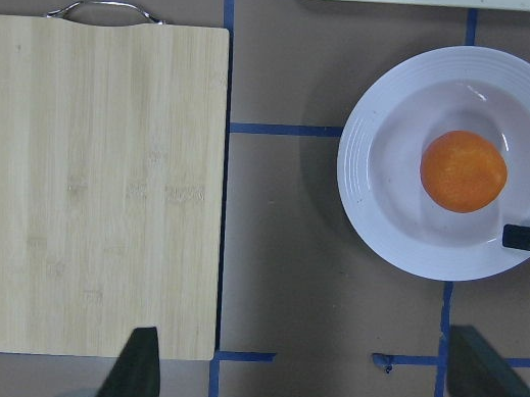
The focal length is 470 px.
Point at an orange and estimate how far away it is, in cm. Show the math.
Position in the image: (462, 166)
Edge pixels: (432, 141), (492, 201)
Size in pixels = sqrt((492 - 432)^2 + (201 - 141)^2) = 85 px
Actual size: about 7.4 cm
Distance = focal length * actual size / size in pixels = 470 * 7.4 / 85 = 40.9 cm
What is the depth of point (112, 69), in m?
0.45
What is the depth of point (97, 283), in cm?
46.9
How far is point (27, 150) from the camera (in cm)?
45.4
